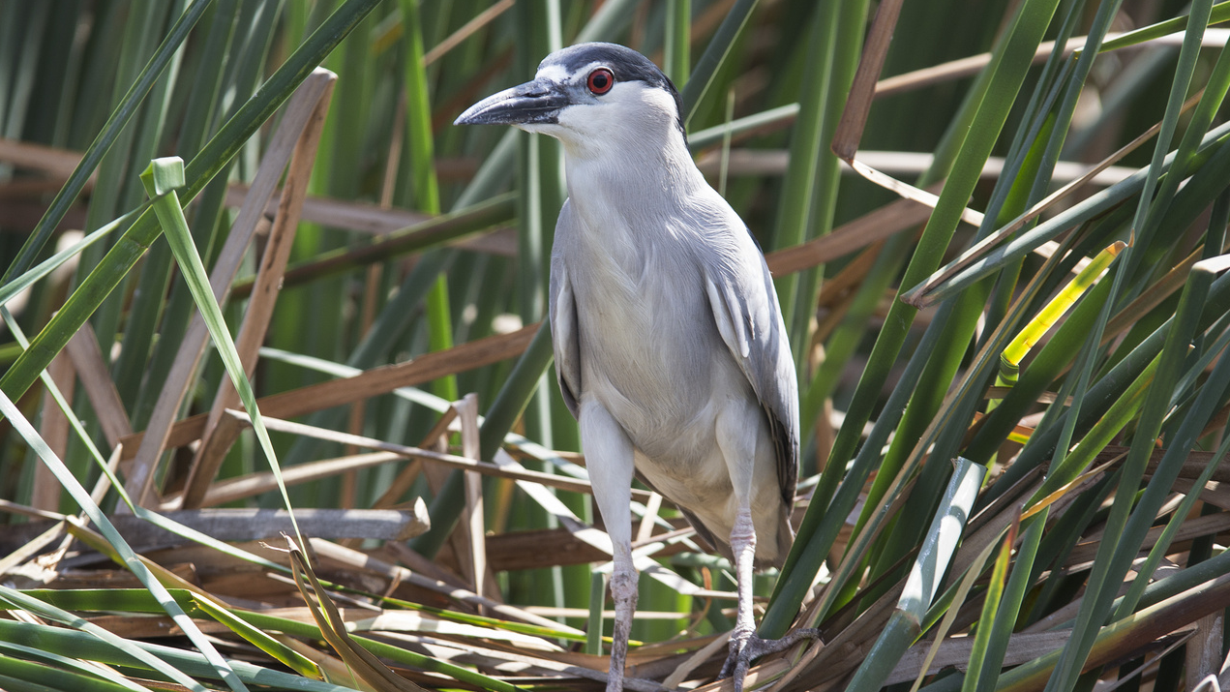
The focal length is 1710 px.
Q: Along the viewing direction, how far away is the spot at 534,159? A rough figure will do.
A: Roughly 132 centimetres.
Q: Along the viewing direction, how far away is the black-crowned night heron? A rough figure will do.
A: Roughly 126 centimetres.
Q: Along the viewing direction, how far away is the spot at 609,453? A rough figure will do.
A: Roughly 129 centimetres.
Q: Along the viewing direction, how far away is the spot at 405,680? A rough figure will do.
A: Roughly 102 centimetres.
